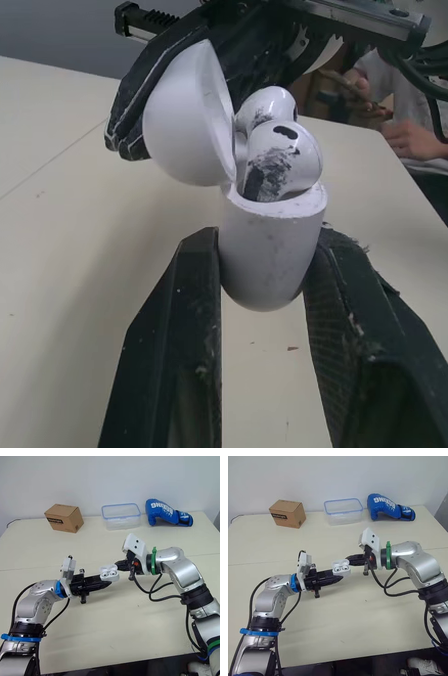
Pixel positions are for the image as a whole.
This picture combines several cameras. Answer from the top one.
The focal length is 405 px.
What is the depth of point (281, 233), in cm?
7.1
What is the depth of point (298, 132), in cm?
7.3
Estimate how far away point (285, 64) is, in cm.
15.8
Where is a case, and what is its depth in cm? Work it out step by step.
Pixel: (271, 245)
Edge pixels: (156, 86), (303, 275)
Size in the image = √((303 - 156)² + (275 - 86)²) = 239 px
Actual size ≈ 4.6 cm
Distance from the camera = focal length · actual size / size in the image = 405 · 4.6 / 239 = 7.8 cm
